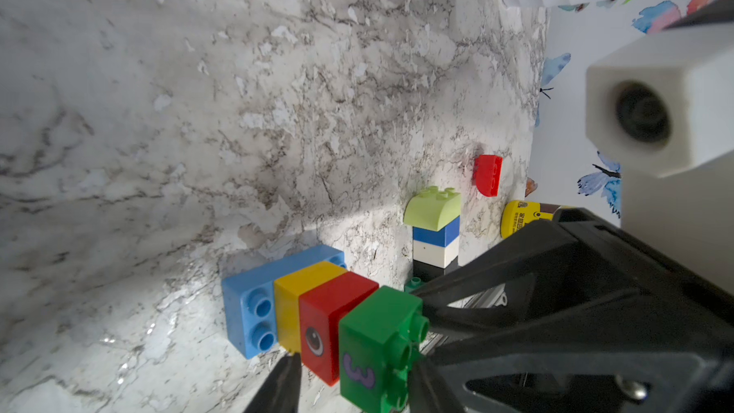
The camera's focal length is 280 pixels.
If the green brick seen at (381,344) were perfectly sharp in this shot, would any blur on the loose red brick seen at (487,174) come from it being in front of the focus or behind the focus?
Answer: Behind the focus.
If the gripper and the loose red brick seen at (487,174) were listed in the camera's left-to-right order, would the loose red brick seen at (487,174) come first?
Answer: No.
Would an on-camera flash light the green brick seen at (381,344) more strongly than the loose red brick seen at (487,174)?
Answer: Yes.
